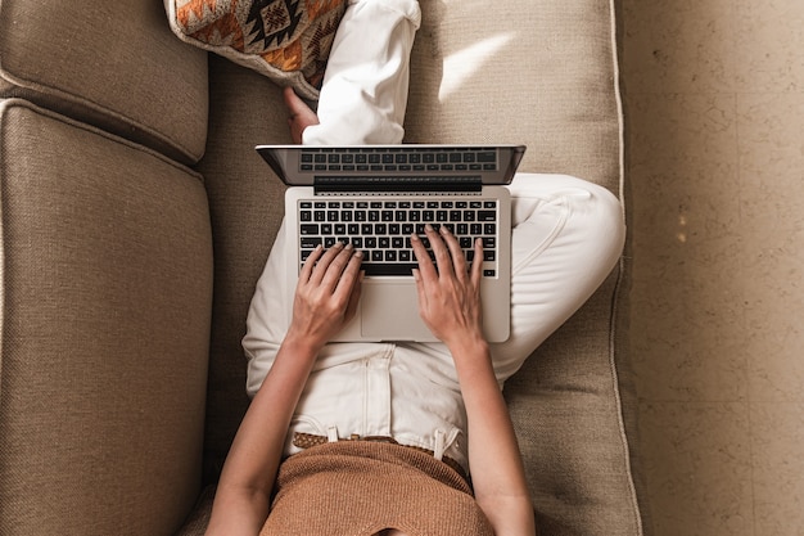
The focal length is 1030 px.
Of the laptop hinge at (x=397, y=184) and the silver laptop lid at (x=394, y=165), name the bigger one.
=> silver laptop lid
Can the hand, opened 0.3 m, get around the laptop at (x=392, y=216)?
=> no
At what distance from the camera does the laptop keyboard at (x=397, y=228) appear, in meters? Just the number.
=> 1.39
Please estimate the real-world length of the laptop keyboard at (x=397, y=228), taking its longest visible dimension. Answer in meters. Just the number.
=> 0.26
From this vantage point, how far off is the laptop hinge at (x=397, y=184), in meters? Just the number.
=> 1.38
